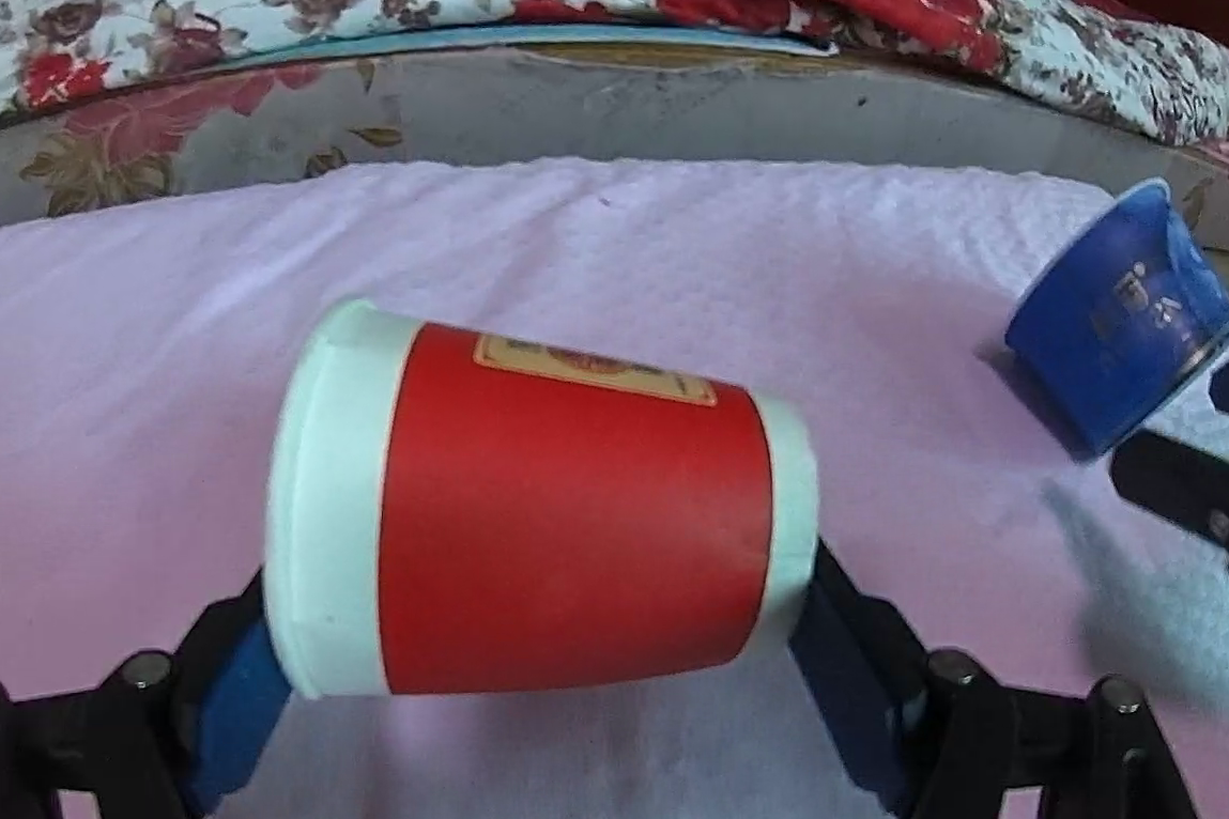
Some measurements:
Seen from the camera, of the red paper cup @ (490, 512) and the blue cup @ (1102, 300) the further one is the blue cup.
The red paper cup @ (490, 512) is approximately 2 in in width.
